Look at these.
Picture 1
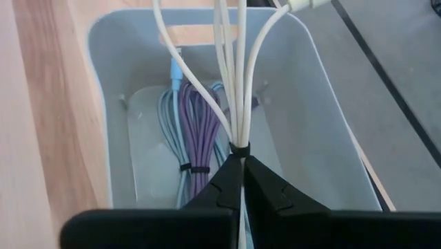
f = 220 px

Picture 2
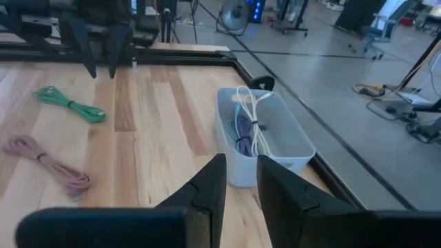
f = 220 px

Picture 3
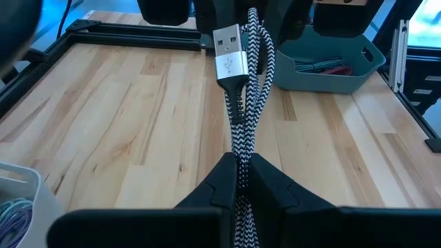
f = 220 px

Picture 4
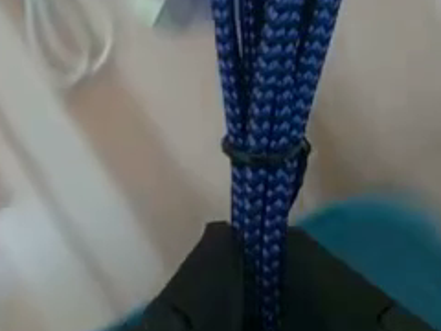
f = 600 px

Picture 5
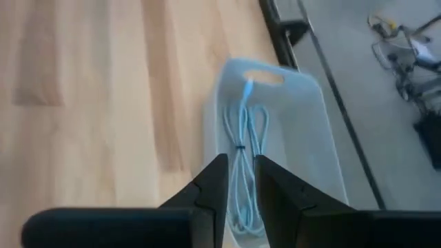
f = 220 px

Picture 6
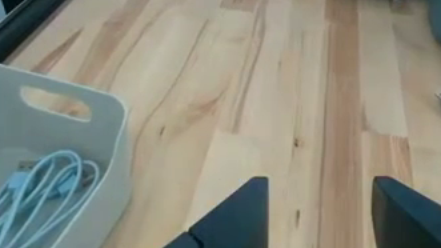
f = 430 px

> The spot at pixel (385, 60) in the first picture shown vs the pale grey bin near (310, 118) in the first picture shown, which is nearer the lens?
The pale grey bin near (310, 118) in the first picture shown
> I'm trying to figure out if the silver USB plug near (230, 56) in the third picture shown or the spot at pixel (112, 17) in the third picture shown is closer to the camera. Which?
The silver USB plug near (230, 56) in the third picture shown
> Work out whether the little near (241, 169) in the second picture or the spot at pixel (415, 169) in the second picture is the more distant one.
The spot at pixel (415, 169) in the second picture
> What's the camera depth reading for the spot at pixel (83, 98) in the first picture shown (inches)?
Approximately 7.6 in
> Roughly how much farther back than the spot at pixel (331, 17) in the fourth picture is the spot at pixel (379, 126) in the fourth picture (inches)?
Approximately 7.0 in
